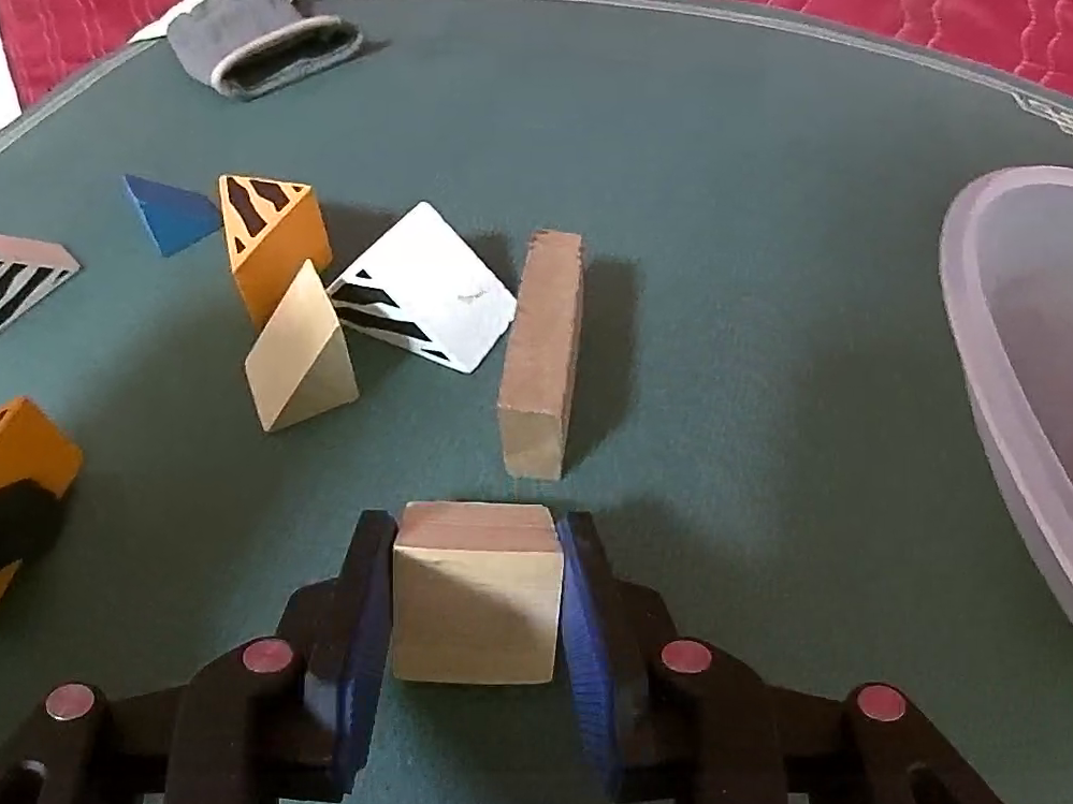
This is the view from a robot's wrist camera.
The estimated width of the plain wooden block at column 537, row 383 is 15 mm.
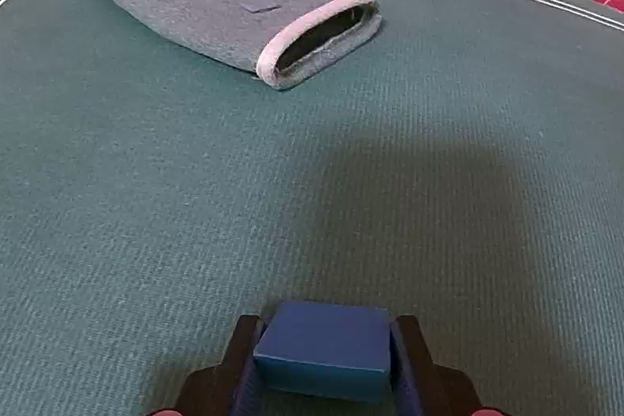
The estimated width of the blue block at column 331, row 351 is 30 mm.
